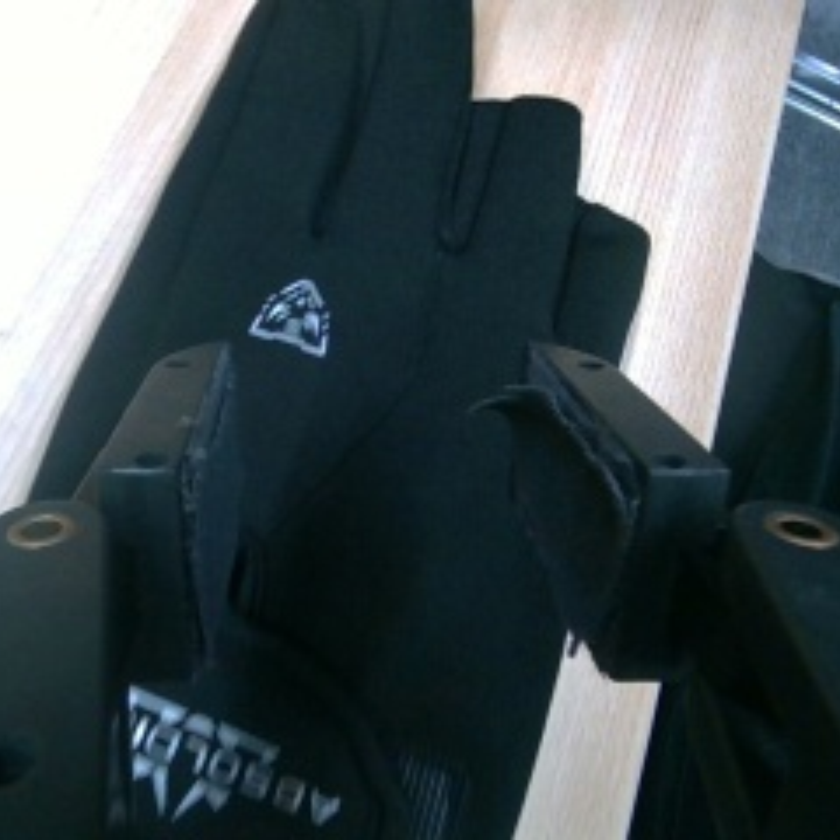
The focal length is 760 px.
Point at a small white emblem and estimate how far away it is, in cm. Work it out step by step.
Location: (288, 323)
Endpoints: (268, 304), (328, 323)
Size in the image = √((328 - 268)² + (323 - 304)²) = 63 px
Real size ≈ 1.2 cm
Distance = focal length · real size / size in the image = 760 · 1.2 / 63 = 14.5 cm
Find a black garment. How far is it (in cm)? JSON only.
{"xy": [376, 246], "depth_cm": 16.0}
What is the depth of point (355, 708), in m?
0.13
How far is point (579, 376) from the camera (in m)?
0.10
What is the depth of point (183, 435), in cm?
8.2
